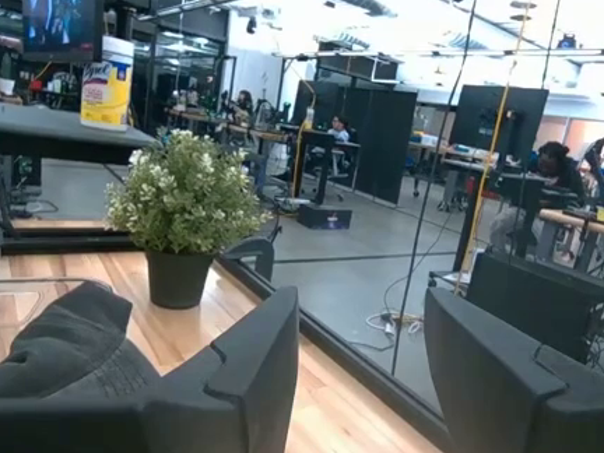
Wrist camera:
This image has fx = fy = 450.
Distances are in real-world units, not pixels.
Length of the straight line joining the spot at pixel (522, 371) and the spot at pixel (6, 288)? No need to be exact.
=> 63 centimeters
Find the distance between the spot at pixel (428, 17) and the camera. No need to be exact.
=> About 476 centimeters.
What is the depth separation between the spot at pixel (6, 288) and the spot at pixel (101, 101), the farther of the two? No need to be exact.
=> My estimate is 54 centimeters.
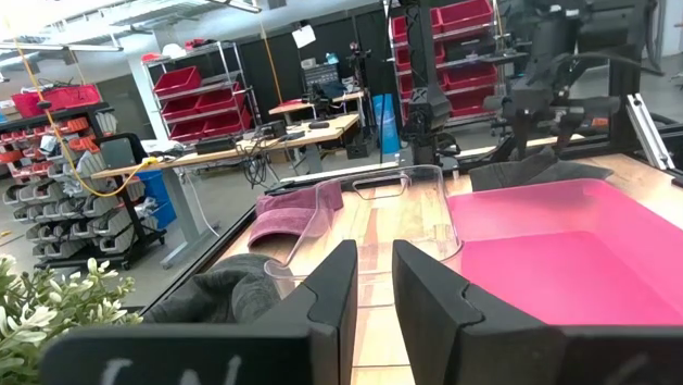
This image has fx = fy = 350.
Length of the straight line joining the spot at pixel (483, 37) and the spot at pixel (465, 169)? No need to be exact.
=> 328 centimeters
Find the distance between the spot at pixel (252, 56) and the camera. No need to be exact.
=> About 419 centimeters.
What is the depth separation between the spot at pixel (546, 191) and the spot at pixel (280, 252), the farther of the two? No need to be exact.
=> My estimate is 14 centimeters.
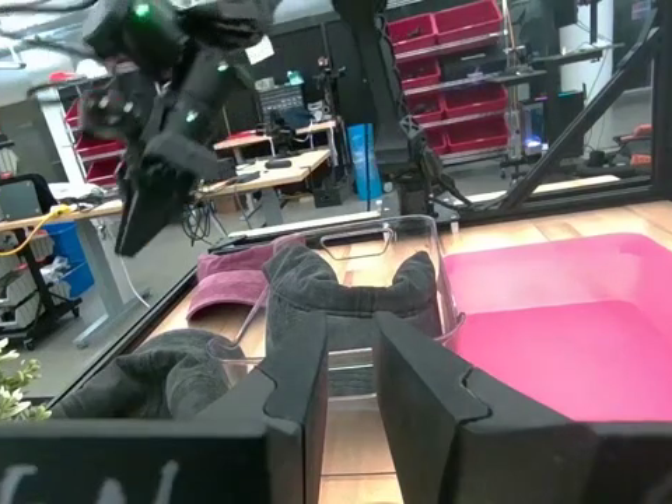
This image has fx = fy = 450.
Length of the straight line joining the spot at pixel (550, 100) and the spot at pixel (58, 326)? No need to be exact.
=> 384 centimeters
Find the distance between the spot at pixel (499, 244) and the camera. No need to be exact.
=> About 66 centimeters.
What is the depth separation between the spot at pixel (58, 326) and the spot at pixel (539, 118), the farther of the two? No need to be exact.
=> My estimate is 64 centimeters.
